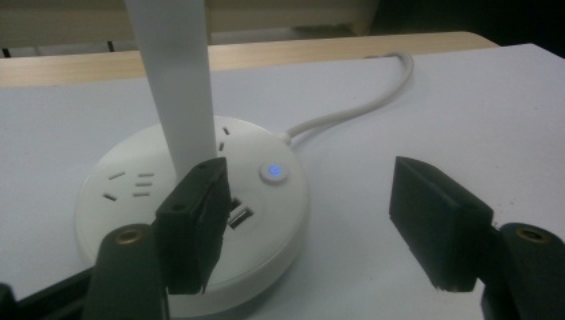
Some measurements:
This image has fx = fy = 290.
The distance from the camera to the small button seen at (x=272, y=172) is 6.2 inches.
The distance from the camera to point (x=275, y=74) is 11.3 inches.
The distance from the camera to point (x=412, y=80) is 12.1 inches.
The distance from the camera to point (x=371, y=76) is 11.9 inches.
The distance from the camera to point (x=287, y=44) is 14.9 inches.
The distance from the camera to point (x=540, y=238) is 2.5 inches.
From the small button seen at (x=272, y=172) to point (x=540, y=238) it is 4.4 inches.
